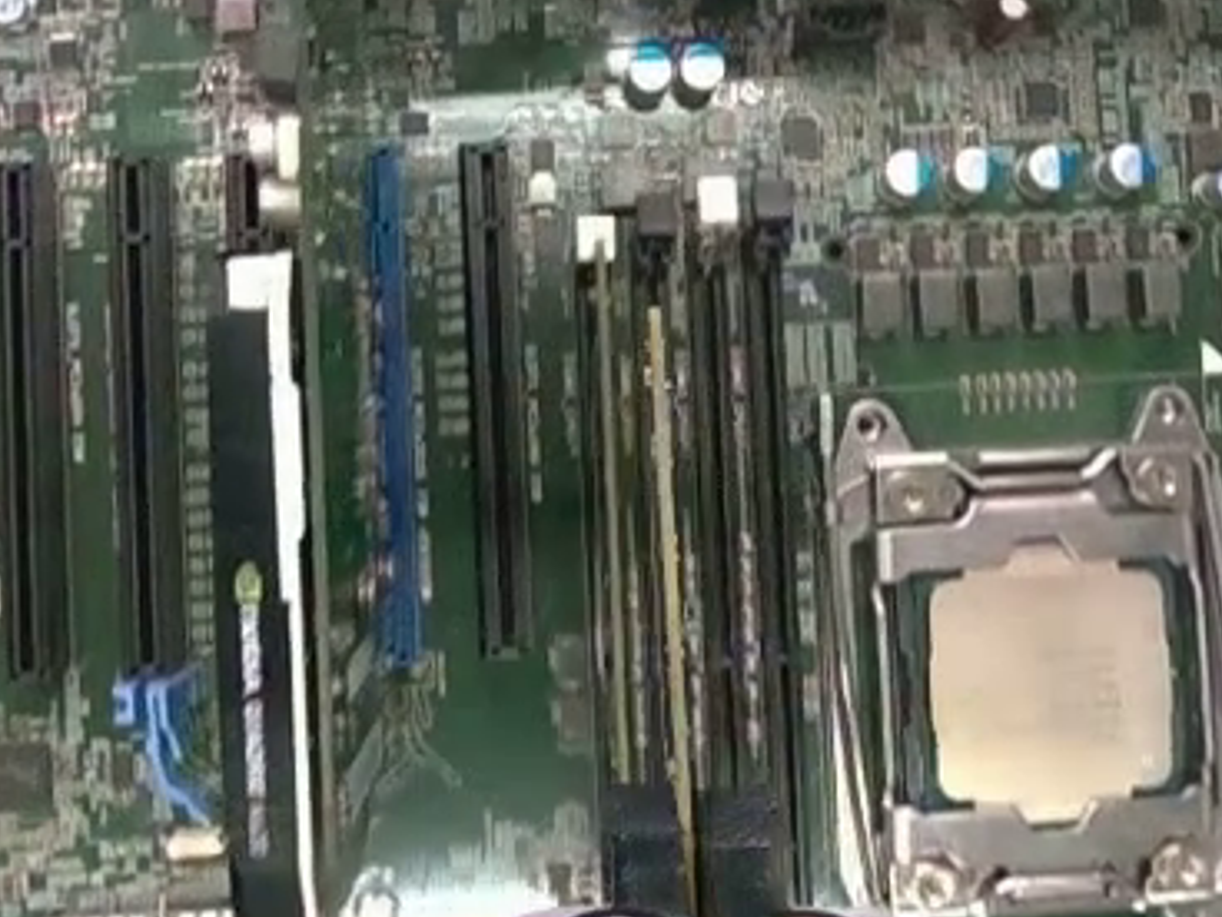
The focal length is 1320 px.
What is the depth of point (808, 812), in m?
0.235
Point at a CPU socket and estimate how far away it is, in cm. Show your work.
Pixel: (1044, 596)
Edge pixels: (1028, 450), (1065, 910)
Size in pixels = sqrt((1065 - 1028)^2 + (910 - 450)^2) = 461 px
True size ≈ 8.2 cm
Distance = focal length * true size / size in pixels = 1320 * 8.2 / 461 = 23.5 cm
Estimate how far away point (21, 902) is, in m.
0.228
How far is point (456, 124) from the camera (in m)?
0.239
